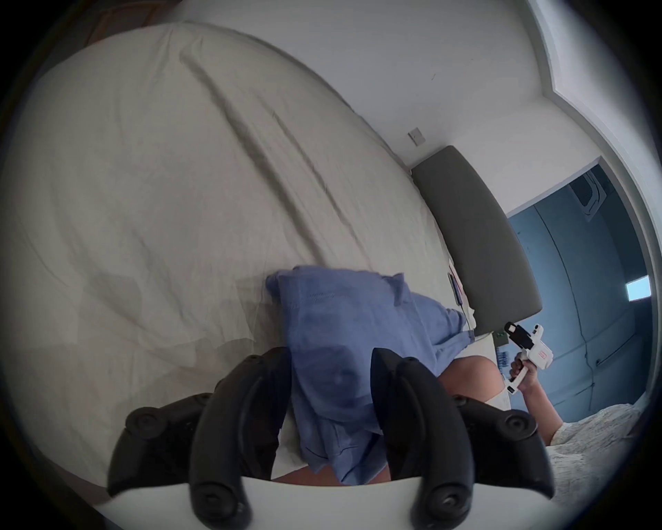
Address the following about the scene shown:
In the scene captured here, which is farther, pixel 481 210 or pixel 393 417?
pixel 481 210

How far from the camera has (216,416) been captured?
4.4cm

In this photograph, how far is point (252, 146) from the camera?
7.34 inches

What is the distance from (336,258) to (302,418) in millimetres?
164

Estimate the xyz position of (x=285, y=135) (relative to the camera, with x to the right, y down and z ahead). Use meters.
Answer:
(-0.073, -0.206, 0.260)

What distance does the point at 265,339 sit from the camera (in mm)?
128

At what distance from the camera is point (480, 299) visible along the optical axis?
0.970 metres

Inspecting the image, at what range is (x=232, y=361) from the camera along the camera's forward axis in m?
0.104

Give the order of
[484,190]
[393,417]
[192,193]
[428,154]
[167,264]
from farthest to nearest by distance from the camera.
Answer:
[428,154] → [484,190] → [192,193] → [167,264] → [393,417]

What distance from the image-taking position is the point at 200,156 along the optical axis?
13.8cm

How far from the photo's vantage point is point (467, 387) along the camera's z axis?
13.37 inches

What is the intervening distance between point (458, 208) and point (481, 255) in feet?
1.283

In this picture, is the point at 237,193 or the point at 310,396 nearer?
the point at 310,396

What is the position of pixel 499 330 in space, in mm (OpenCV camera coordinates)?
(996, 381, 836)

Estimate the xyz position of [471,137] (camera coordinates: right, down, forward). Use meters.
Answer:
(1.228, -1.123, 1.187)

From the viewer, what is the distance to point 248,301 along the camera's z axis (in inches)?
5.14

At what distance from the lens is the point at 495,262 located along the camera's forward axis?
941 millimetres

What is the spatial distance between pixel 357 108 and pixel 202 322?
1.497 meters

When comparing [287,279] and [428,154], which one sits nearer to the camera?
[287,279]

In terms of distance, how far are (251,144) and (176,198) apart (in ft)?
0.393

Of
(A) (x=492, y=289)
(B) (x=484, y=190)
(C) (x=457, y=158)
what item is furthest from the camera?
(C) (x=457, y=158)

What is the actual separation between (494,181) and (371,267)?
1552 millimetres

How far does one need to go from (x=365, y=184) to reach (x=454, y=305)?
0.602 m
